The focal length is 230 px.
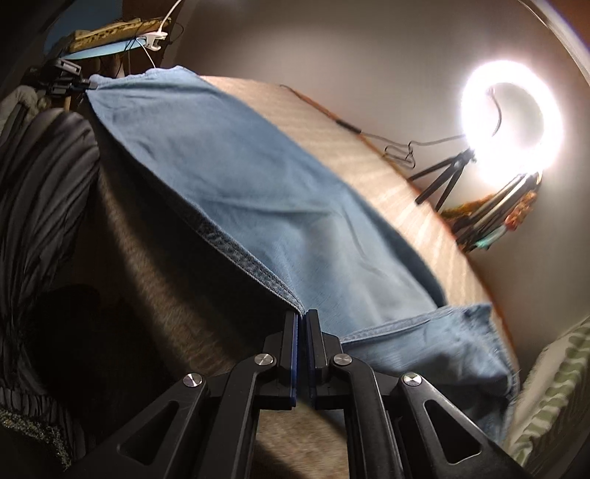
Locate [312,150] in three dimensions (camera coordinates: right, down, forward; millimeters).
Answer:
(27, -166, 339)

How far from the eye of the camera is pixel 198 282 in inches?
5.11

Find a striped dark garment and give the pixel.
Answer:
(37, 192)

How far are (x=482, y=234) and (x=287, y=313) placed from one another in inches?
23.31

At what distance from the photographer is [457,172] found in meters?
0.433

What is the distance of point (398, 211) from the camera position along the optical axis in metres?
0.376

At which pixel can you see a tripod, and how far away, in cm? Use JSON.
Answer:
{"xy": [456, 165], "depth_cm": 41.4}

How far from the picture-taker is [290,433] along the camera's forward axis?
0.354 feet

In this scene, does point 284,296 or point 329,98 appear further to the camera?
point 329,98

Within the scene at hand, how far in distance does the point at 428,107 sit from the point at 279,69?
527 mm

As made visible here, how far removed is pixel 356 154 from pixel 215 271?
400 millimetres

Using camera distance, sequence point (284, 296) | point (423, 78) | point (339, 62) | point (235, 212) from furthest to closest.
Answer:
point (339, 62) → point (423, 78) → point (235, 212) → point (284, 296)

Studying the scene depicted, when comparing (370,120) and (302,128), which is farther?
(370,120)

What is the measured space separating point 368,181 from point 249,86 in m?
0.358

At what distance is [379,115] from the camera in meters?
0.511

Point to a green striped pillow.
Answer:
[553,397]

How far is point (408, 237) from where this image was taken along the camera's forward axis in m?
0.340

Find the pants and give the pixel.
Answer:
(229,192)

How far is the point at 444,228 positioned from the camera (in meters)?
0.489

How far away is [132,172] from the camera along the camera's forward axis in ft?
0.463

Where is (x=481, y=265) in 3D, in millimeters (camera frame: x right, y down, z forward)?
(552, 35, 512)
